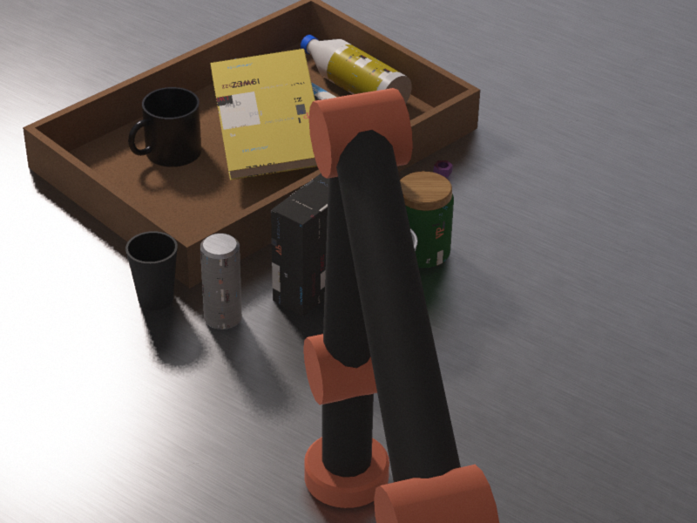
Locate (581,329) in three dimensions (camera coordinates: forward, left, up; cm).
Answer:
(231.9, -32.5, -9.5)

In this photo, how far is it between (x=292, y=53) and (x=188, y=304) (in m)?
0.50

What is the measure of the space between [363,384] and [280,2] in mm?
1236

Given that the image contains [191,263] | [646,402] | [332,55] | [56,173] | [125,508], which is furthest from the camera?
[332,55]

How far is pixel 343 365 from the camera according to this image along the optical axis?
1927mm

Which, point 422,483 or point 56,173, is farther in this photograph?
point 56,173

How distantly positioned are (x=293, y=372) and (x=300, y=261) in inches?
6.00

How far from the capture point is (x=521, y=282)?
2397 millimetres

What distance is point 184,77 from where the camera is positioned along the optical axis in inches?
107.56

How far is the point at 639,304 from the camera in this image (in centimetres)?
236.2

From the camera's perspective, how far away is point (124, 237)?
2460 millimetres

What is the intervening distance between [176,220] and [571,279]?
1.948ft

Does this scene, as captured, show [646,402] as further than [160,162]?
No

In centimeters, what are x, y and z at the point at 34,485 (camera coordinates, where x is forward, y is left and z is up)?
(207.7, 39.2, -27.9)

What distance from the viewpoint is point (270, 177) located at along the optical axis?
2583 mm

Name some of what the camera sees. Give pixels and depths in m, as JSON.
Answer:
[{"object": "book", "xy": [265, 112], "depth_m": 2.568}, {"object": "jar", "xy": [429, 215], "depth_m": 2.352}]

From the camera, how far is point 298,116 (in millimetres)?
2562

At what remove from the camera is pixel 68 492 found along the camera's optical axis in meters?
2.07
